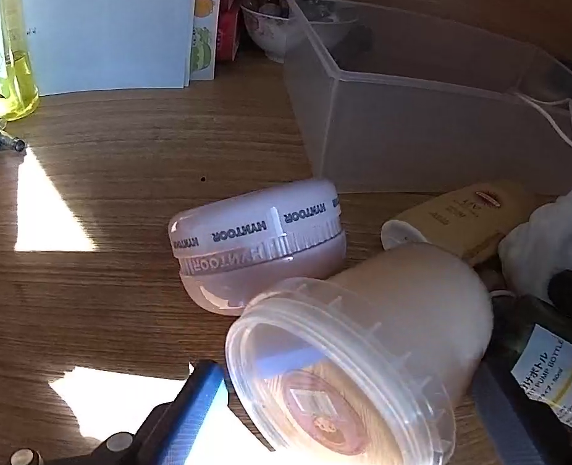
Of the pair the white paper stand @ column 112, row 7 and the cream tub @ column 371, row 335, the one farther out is the white paper stand.
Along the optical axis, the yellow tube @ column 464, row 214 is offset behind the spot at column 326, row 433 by 7.5 cm.
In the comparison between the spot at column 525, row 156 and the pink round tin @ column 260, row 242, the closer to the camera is the pink round tin @ column 260, row 242.
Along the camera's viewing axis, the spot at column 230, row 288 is 11.4 cm out.
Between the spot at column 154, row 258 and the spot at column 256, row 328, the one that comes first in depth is the spot at column 256, row 328.
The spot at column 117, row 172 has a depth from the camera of 20.7 cm.
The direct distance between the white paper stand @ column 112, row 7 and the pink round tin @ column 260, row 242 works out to 24.6 cm.
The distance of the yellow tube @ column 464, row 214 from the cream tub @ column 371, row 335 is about 11.9 cm.
